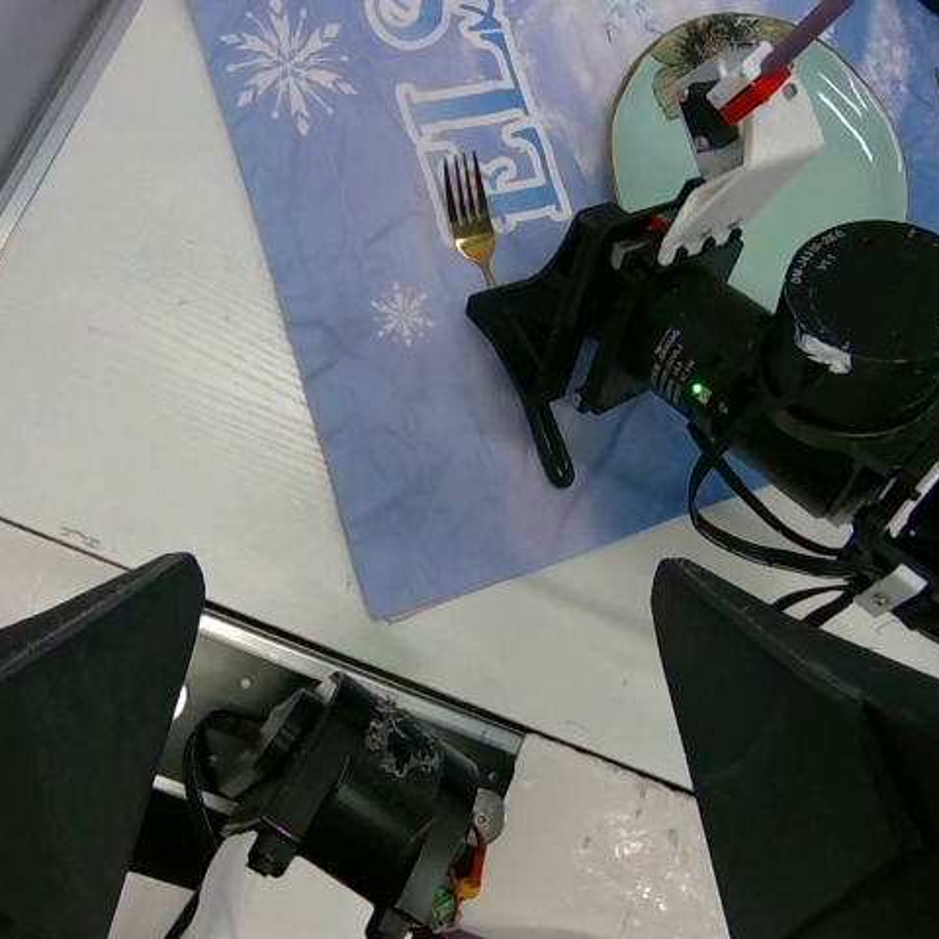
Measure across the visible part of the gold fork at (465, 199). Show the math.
True span ≈ 6.4 cm
Edges: (456, 155), (480, 264)
Apparent span = sqrt((480 - 456)^2 + (264 - 155)^2) = 112 px
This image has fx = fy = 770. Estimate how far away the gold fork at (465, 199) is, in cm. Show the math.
Distance from the camera = focal length * true span / apparent span = 770 * 6.4 / 112 = 44.0 cm
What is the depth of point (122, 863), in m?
0.115
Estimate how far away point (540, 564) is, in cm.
42.4
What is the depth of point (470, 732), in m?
0.411
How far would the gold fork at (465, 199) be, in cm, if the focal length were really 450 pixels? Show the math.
Distance from the camera = focal length * true span / apparent span = 450 * 6.4 / 112 = 25.7 cm
